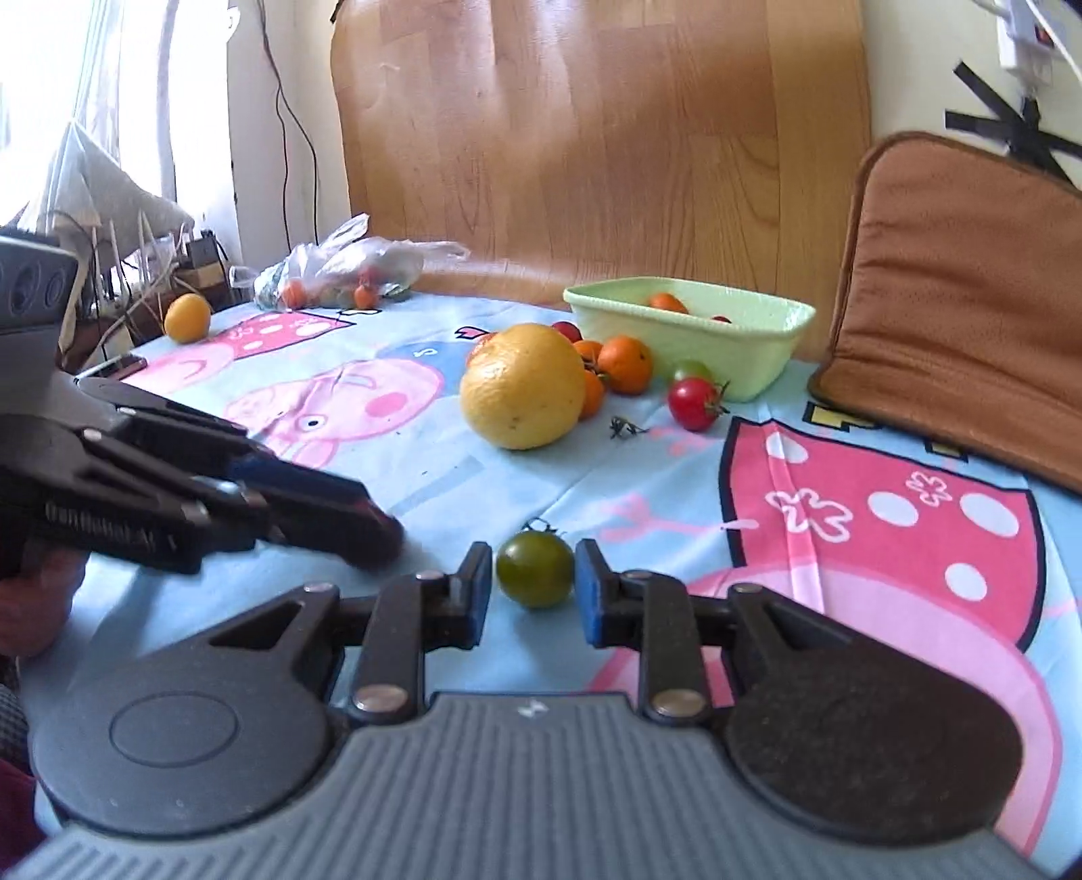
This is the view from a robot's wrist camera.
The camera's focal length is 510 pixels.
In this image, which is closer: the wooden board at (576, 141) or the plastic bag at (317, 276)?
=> wooden board
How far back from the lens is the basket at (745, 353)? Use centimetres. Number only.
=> 28.6
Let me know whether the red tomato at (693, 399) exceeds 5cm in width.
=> no
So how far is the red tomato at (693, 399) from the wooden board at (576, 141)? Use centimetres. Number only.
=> 36.4
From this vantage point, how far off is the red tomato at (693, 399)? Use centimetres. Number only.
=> 26.5
